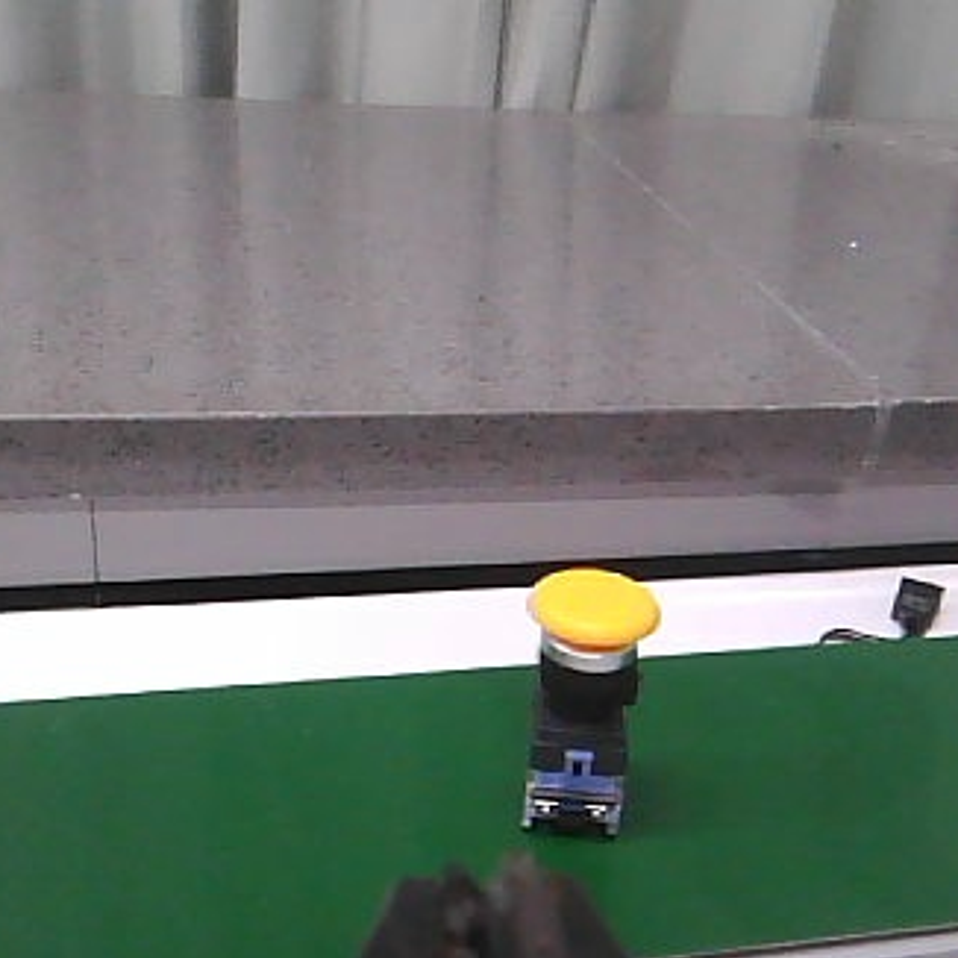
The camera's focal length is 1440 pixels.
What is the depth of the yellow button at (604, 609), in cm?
42.3
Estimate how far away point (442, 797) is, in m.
0.453
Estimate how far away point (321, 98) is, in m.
1.164
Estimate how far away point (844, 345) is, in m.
0.759
